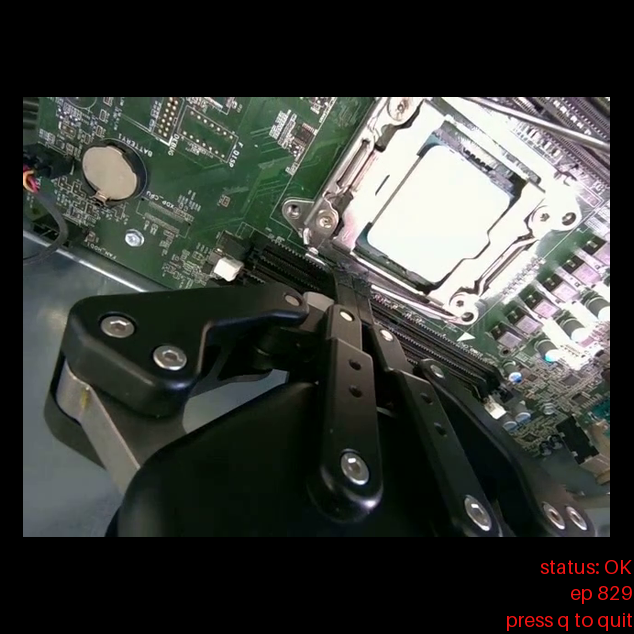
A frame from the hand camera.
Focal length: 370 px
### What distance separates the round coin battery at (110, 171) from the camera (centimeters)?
13.4 cm.

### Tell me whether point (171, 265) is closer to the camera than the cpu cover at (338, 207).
No.

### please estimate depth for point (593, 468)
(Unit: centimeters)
19.0 cm.

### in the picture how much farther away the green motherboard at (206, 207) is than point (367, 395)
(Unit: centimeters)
6.3 cm.

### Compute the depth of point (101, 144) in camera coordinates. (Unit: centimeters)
12.9 cm.

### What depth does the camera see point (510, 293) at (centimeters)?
16.2 cm.

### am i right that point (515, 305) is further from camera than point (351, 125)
Yes.

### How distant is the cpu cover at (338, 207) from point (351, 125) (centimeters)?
2.8 cm.

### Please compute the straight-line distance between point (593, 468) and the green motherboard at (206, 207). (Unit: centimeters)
23.2 cm.

